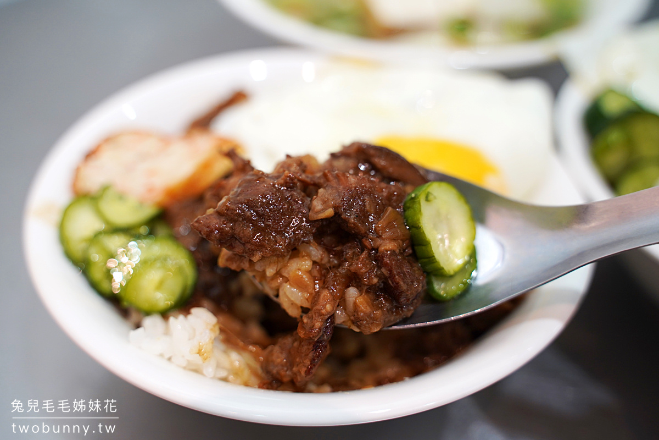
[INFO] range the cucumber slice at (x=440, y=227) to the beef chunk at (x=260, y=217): 4 centimetres
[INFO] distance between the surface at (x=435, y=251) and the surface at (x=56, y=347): 11 centimetres
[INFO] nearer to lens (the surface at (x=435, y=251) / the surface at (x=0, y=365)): the surface at (x=435, y=251)
